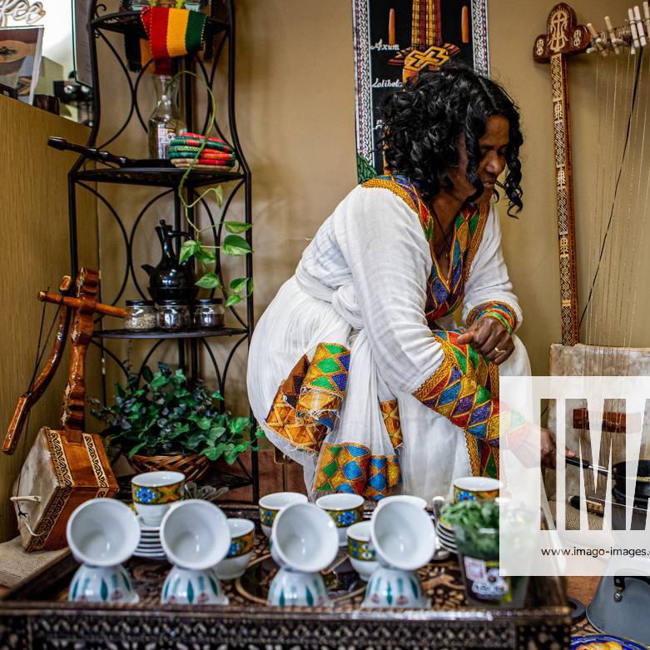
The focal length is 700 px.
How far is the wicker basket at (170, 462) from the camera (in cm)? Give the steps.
Opposite edges: (129, 464), (211, 464)
Actual size ~ 25.5 cm
Size in the image = 211 - 129 = 82 px
Depth = focal length * actual size / size in the image = 700 * 25.5 / 82 = 217.7 cm
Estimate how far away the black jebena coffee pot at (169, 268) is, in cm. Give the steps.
Opposite edges: (161, 220), (172, 302)
Actual size ~ 27.3 cm
Size in the image = sqrt((172 - 161)**2 + (302 - 220)**2) = 83 px
Depth = focal length * actual size / size in the image = 700 * 27.3 / 83 = 230.2 cm
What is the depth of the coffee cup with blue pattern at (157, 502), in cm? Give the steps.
Opposite edges: (157, 470), (157, 526)
Actual size ~ 9.3 cm
Size in the image = 526 - 470 = 56 px
Depth = focal length * actual size / size in the image = 700 * 9.3 / 56 = 116.3 cm
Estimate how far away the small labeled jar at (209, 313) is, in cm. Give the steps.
Opposite edges: (194, 313), (225, 313)
Actual size ~ 10.2 cm
Size in the image = 225 - 194 = 31 px
Depth = focal length * actual size / size in the image = 700 * 10.2 / 31 = 230.3 cm
